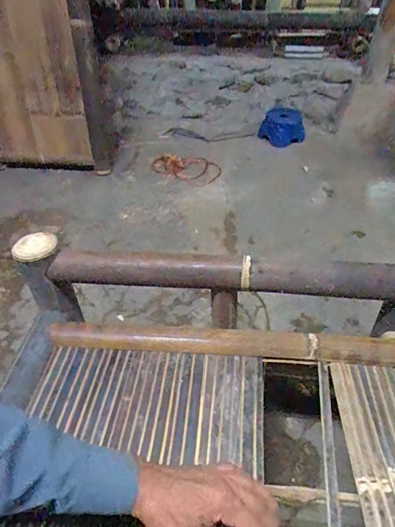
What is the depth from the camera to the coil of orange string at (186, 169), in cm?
174.6
